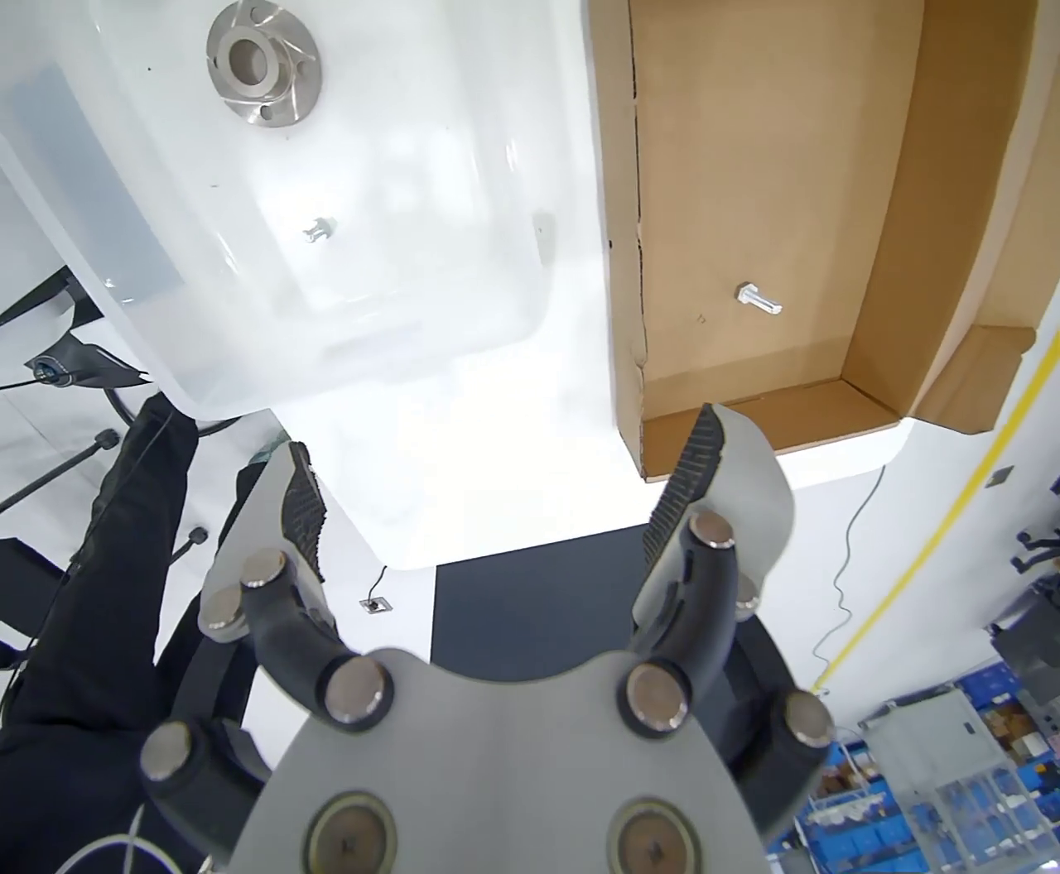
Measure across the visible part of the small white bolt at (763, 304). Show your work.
Actual size ≈ 3.4 cm
Opposite edges: (738, 287), (778, 314)
Size in the image = sqrt((778 - 738)^2 + (314 - 287)^2) = 48 px
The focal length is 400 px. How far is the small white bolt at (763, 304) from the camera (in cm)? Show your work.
Depth = focal length * actual size / size in the image = 400 * 3.4 / 48 = 28.3 cm
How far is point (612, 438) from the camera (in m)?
0.369
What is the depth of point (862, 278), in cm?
28.2
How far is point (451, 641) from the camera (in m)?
0.800
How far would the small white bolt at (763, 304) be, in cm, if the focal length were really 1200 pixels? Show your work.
Depth = focal length * actual size / size in the image = 1200 * 3.4 / 48 = 85.0 cm
